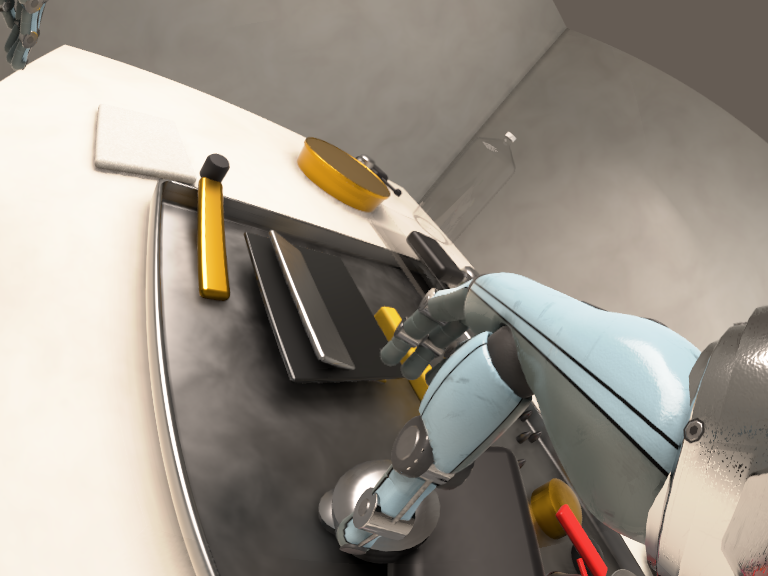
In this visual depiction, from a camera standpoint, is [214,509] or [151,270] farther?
[151,270]

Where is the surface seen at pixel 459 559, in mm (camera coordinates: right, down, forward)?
(51, 185, 186)

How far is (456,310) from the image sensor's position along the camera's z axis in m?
0.172

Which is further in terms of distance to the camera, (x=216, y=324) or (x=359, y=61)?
(x=359, y=61)

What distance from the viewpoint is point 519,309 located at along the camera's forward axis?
103 millimetres

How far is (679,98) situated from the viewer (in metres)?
1.578

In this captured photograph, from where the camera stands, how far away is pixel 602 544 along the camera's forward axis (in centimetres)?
39.0

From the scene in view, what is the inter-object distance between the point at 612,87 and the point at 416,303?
8.547 feet

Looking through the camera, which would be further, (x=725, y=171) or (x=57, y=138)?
(x=725, y=171)

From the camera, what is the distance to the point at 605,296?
1910 mm

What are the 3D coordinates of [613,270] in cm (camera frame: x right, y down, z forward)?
(144.7, -11.0, 189.2)

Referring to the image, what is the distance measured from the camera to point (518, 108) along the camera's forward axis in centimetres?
249.2

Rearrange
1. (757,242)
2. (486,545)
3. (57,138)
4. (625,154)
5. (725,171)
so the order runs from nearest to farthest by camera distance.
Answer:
(486,545) < (57,138) < (757,242) < (725,171) < (625,154)

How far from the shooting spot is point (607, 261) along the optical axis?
1926 millimetres

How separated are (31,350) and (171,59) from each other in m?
1.959

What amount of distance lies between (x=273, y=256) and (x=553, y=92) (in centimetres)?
285.0

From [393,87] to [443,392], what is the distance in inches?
96.96

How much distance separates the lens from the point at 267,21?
1463 millimetres

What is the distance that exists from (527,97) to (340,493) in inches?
120.55

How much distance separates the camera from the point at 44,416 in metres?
0.140

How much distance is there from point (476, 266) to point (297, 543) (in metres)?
2.541

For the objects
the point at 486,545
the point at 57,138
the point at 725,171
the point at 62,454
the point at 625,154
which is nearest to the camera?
the point at 62,454

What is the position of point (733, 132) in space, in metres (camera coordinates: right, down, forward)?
(2.279, -1.014, 1.310)
